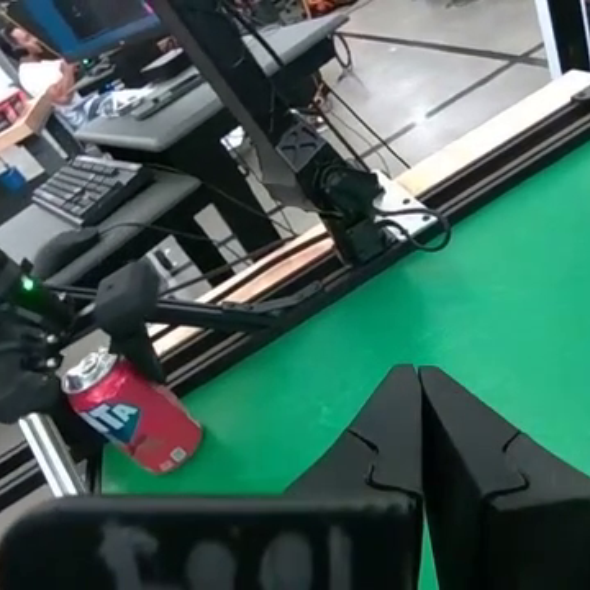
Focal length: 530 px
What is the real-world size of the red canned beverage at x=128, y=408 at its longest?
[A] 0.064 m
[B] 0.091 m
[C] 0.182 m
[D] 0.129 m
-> [D]
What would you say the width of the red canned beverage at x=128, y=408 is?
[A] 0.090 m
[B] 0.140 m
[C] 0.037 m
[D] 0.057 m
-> [D]
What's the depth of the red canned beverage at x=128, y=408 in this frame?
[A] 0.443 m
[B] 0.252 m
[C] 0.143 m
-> [A]
